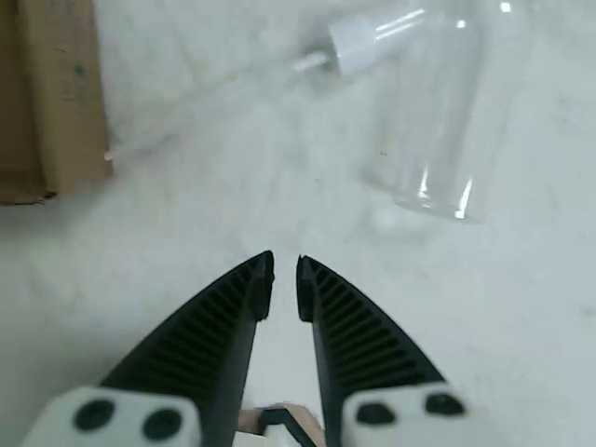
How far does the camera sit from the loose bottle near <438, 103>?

roughly 0.204 metres

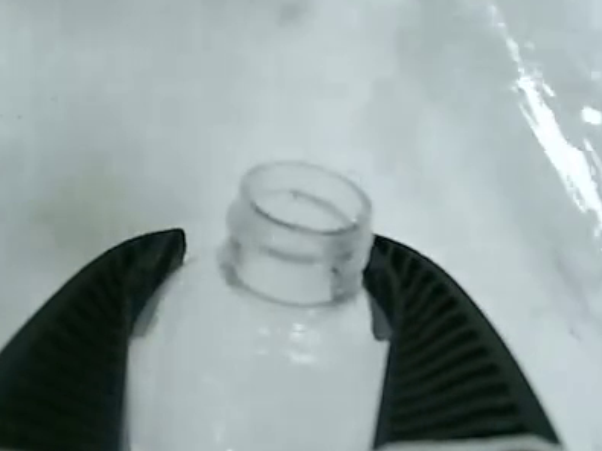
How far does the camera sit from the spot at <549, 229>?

roughly 0.192 metres

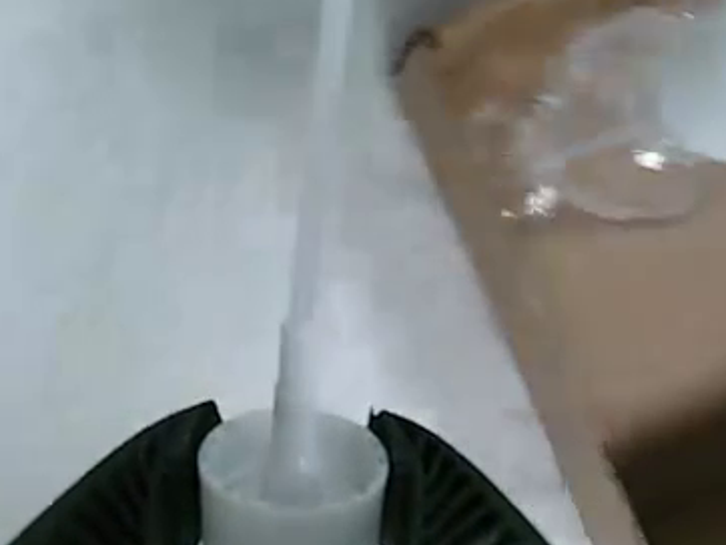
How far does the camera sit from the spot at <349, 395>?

roughly 0.272 metres

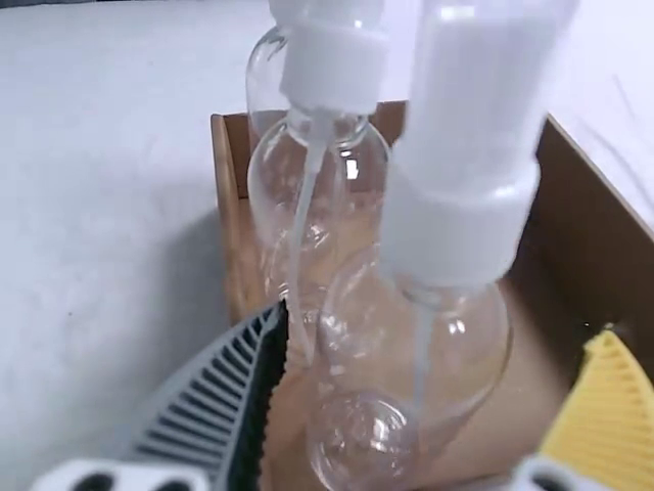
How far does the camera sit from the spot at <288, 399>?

roughly 0.177 metres

